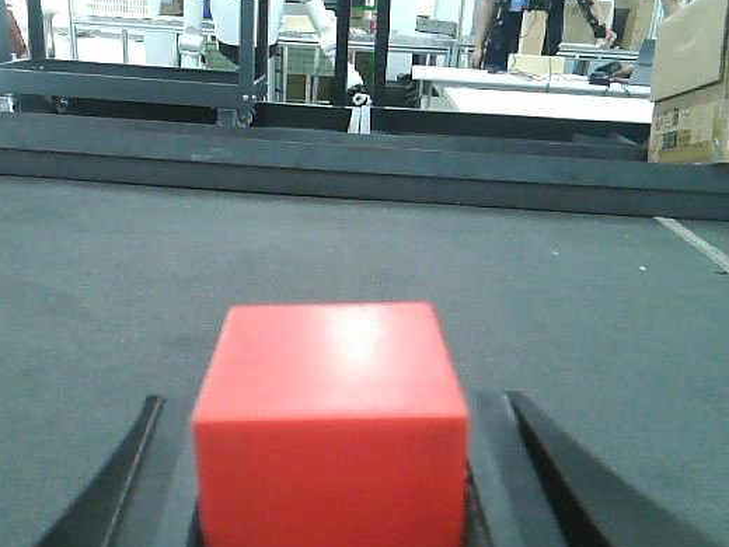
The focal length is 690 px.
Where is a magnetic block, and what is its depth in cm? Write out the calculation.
Pixel: (328, 456)
Edge pixels: (195, 456), (466, 456)
Span in pixels = 466 - 195 = 271 px
Physical span ≈ 3.3 cm
Distance = focal length · physical span / span in pixels = 690 · 3.3 / 271 = 8.4 cm
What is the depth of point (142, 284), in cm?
68.3
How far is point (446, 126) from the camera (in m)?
1.771
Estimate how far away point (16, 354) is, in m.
0.550
